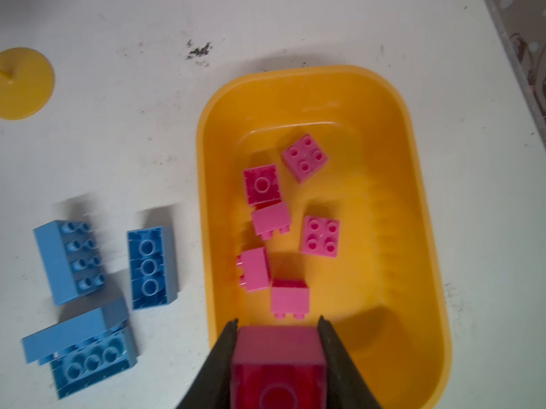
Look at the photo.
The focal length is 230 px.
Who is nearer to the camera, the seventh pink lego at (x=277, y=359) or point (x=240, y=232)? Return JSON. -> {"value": "seventh pink lego at (x=277, y=359)"}
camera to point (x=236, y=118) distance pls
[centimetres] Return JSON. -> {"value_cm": 20.6}
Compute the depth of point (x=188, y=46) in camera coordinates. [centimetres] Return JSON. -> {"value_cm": 25.0}
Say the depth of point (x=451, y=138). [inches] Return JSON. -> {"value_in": 9.4}
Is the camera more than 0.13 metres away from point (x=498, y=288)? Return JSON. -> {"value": true}
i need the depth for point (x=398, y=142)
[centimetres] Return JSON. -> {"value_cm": 18.2}
